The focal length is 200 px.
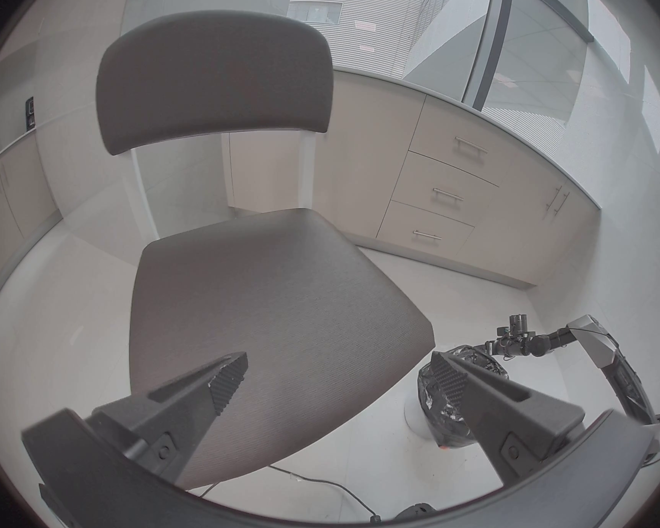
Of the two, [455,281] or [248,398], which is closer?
[248,398]

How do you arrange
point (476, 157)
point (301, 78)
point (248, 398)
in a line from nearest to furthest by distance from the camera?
point (248, 398) → point (301, 78) → point (476, 157)

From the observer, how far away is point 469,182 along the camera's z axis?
0.685 metres

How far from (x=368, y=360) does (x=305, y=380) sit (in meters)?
0.070

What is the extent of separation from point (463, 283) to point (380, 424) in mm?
916

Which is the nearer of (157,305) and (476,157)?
(157,305)

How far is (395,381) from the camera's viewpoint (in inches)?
7.76

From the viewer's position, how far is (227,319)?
20.7 centimetres

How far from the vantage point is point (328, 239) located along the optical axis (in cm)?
35.4

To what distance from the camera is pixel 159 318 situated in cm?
19.1

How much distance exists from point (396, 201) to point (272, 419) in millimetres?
864

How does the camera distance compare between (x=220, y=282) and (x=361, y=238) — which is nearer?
(x=220, y=282)

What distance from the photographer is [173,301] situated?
0.688 ft

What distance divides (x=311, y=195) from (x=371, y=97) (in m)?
0.484

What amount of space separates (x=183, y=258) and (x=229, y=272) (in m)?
0.089

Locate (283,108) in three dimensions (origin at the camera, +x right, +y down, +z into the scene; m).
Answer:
(-0.081, -0.265, 0.278)

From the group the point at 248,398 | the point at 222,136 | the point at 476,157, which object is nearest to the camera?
the point at 248,398

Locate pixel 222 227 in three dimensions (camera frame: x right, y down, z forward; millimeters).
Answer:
(-197, -65, 334)

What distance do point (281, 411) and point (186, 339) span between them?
4.99 inches

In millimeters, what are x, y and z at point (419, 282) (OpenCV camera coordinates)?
(463, 96, 970)

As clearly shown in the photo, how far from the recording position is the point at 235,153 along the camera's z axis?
2.536 ft

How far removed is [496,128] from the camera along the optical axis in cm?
50.8

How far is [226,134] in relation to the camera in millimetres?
716
